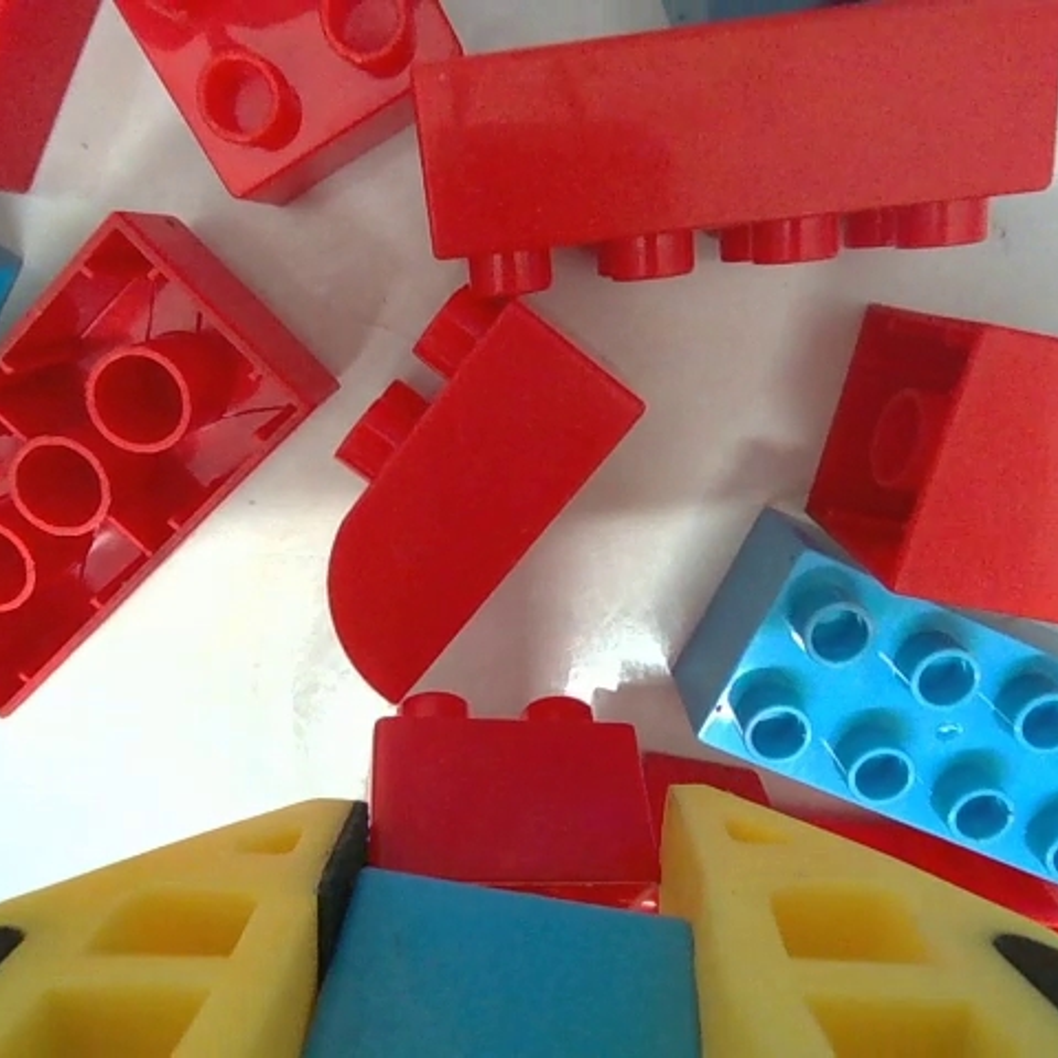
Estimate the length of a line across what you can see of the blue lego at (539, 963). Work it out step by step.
Physical size ≈ 2.6 cm
Opposite edges: (331, 963), (691, 963)
Size in the image = 691 − 331 = 360 px
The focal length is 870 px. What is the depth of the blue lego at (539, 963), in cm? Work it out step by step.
Distance from the camera = focal length × physical size / size in the image = 870 × 2.6 / 360 = 6.3 cm
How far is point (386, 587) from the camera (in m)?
0.102
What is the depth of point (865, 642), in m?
0.112
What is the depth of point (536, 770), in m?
0.087
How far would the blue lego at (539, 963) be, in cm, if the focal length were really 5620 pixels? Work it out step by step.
Distance from the camera = focal length × physical size / size in the image = 5620 × 2.6 / 360 = 40.6 cm
